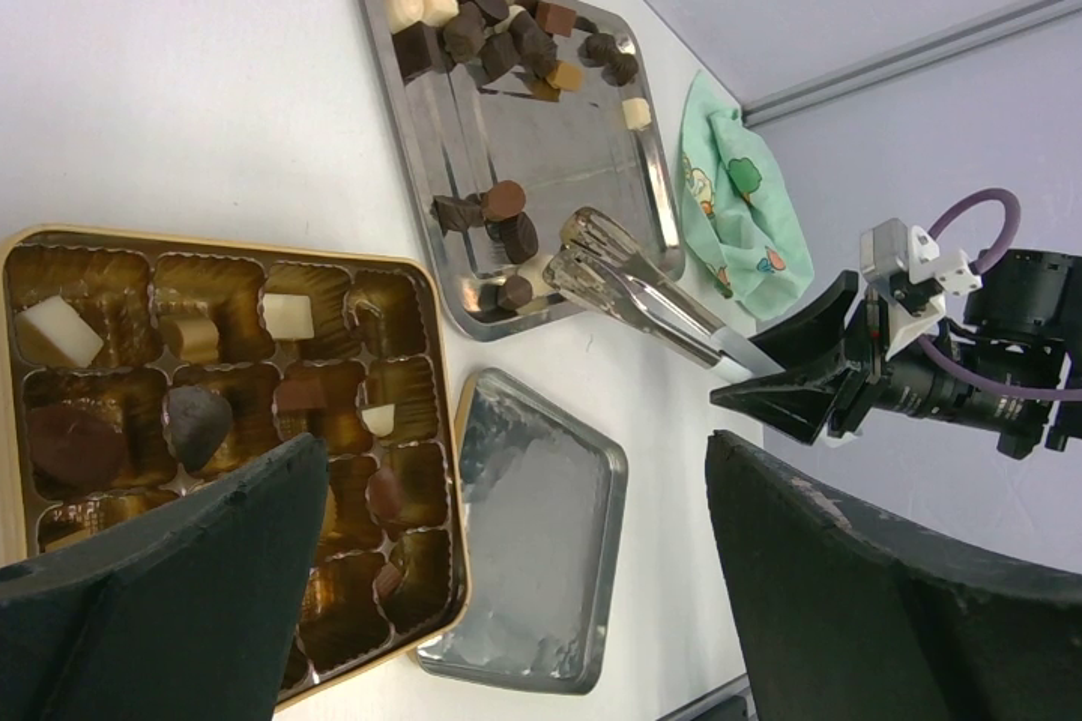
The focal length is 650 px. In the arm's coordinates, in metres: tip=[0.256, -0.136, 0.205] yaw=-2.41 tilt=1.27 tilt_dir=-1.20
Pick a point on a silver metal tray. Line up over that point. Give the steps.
Silver metal tray: at (541, 466)
Going straight down, the gripper lands at: (171, 476)
Gap right in the image ≈ 0.247 m
Gap up in the image ≈ 0.016 m
Image right, in the arm's axes = (cos(yaw), sin(yaw)) = (cos(-2.41), sin(-2.41)) = (-0.744, -0.668)
Image up, in the arm's axes = (-sin(yaw), cos(yaw)) = (0.668, -0.744)
Move = gap right × image right + gap up × image up = 0.247 × (-0.744, -0.668) + 0.016 × (0.668, -0.744) = (-0.173, -0.177) m
Target = tip + move = (0.256, -0.136) + (-0.173, -0.177) = (0.083, -0.313) m
Length of the move = √((-0.173)² + (-0.177)²) = 0.248 m
Already lined up (within 0.02 m)? 0.248 ≥ 0.02, so no
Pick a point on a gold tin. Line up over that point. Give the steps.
Gold tin: at (129, 277)
Going straight down, the gripper lands at: (171, 476)
Gap right in the image ≈ -0.036 m
Gap up in the image ≈ 0.070 m
Image right, in the arm's axes = (cos(yaw), sin(yaw)) = (cos(-2.41), sin(-2.41)) = (-0.744, -0.668)
Image up, in the arm's axes = (-sin(yaw), cos(yaw)) = (0.668, -0.744)
Move = gap right × image right + gap up × image up = -0.036 × (-0.744, -0.668) + 0.070 × (0.668, -0.744) = (0.074, -0.028) m
Target = tip + move = (0.256, -0.136) + (0.074, -0.028) = (0.330, -0.164) m
Length of the move = √(0.074² + (-0.028)²) = 0.079 m
Already lined up (within 0.02 m)? 0.079 ≥ 0.02, so no
